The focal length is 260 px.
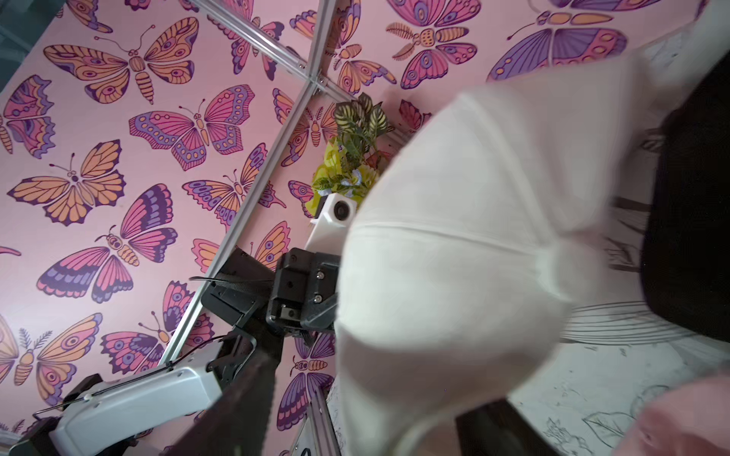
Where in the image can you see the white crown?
(453, 275)

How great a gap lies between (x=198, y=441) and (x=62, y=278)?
0.812 metres

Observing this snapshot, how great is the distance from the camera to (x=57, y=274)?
1.879 feet

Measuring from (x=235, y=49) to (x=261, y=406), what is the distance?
0.830 m

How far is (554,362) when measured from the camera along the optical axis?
0.855 feet

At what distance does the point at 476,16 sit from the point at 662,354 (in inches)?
18.00

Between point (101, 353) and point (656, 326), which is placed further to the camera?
point (101, 353)

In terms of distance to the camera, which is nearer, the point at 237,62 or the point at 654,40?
the point at 654,40

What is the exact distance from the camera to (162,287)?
2.066ft

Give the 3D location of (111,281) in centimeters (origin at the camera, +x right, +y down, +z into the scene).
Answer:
(-57.9, 12.6, 60.1)

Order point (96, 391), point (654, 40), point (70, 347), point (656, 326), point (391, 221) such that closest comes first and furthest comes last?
1. point (391, 221)
2. point (656, 326)
3. point (96, 391)
4. point (654, 40)
5. point (70, 347)

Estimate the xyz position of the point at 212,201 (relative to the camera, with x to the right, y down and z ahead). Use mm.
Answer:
(-378, -54, 664)

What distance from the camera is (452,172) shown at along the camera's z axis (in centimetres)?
8.4

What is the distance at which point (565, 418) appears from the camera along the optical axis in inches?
9.23

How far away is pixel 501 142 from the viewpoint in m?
0.078

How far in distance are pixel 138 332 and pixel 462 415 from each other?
801 mm

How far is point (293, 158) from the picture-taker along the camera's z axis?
2.369ft

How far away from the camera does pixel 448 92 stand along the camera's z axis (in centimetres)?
57.0
